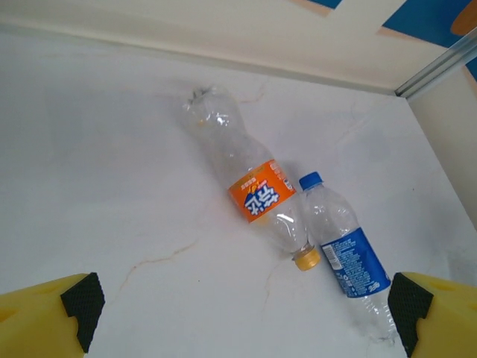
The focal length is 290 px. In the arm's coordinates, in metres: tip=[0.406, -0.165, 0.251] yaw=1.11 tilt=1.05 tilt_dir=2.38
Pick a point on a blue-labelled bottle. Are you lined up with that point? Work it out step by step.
Blue-labelled bottle: pixel (335, 229)
Where the gripper would land, going straight down: (131, 329)
Error right in the image ≈ 0.224 m
Error up in the image ≈ 0.116 m
Image right, in the arm's axes = (cos(yaw), sin(yaw)) = (cos(1.11), sin(1.11)) = (0.445, 0.896)
Image up, in the arm's axes = (-sin(yaw), cos(yaw)) = (-0.896, 0.445)
Move = error right × image right + error up × image up = 0.224 × (0.445, 0.896) + 0.116 × (-0.896, 0.445) = (-0.004, 0.252) m
Goal = tip + move = (0.406, -0.165) + (-0.004, 0.252) = (0.402, 0.087) m
Length of the move = √((-0.004)² + 0.252²) = 0.252 m
Lined up (within 0.02 m)? 0.252 ≥ 0.02, so no
